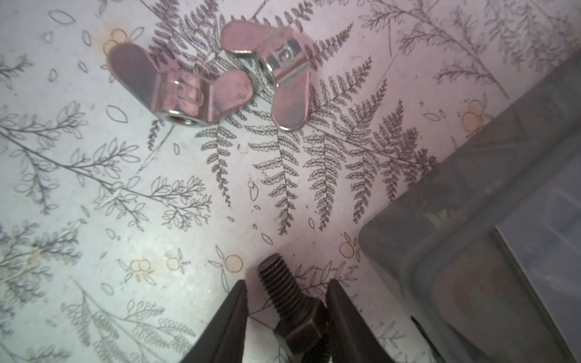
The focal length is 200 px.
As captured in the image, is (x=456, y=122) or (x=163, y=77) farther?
(x=456, y=122)

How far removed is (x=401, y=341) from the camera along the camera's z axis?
106 mm

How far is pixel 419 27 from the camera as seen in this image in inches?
4.14

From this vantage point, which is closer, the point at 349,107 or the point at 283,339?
the point at 283,339

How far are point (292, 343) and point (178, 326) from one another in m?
0.056

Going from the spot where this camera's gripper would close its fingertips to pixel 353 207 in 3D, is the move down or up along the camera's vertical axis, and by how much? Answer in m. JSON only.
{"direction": "up", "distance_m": 0.036}

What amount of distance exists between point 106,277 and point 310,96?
0.124 m

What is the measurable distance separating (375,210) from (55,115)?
0.155 meters

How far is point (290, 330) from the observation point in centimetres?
8.2

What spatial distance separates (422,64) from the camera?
0.106m

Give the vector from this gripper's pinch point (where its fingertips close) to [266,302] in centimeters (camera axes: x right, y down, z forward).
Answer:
(-0.9, 0.7, 0.6)

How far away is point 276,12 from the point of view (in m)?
0.099

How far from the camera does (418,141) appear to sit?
0.106 m

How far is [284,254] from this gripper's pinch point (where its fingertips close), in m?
0.016

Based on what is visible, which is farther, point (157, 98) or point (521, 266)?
point (521, 266)

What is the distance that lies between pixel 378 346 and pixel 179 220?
89 millimetres

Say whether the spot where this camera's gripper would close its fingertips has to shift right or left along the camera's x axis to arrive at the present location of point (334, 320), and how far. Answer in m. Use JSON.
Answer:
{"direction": "right", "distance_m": 0.020}

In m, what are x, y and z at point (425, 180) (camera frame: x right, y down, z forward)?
(0.069, 0.002, 0.102)

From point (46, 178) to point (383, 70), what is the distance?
0.165m

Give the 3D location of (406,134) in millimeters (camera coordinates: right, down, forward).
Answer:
(62, -20, 105)

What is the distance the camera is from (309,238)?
101 mm

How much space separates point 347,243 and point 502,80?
0.384 ft

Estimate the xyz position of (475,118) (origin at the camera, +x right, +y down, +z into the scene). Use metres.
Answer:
(0.100, -0.029, 0.108)

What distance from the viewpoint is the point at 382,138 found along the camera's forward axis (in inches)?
4.10

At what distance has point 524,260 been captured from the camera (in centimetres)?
10.1
